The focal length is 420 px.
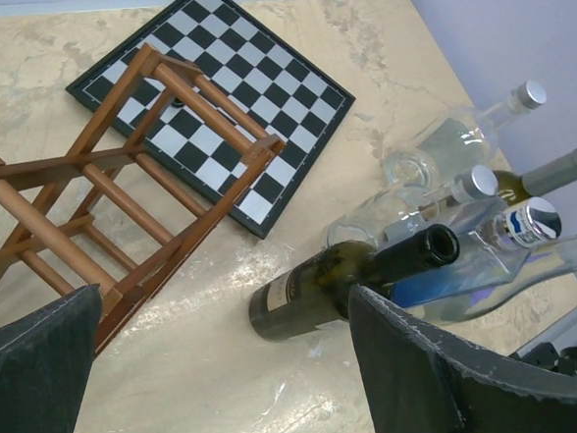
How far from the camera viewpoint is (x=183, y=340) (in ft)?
1.570

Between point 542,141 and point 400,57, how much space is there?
303mm

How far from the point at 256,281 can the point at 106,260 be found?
7.40 inches

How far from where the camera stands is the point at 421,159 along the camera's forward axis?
731 millimetres

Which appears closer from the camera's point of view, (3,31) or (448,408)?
(448,408)

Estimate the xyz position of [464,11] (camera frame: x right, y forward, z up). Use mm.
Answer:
(346, 874, 406)

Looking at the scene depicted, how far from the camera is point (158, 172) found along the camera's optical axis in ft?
1.454

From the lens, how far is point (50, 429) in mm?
101

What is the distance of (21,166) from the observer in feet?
0.850

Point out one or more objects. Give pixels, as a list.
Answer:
- reddish-brown wine rack [70, 240]

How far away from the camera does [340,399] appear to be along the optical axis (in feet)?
1.755

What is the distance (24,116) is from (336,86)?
1.529 feet

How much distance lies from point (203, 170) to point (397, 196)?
24.4 cm

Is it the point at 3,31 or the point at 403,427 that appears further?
the point at 3,31

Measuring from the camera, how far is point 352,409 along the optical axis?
0.537 meters

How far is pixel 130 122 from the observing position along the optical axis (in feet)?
1.728

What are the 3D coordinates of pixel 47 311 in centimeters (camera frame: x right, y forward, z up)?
(-6.6, 10.8, -2.6)

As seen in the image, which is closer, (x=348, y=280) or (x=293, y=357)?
(x=348, y=280)
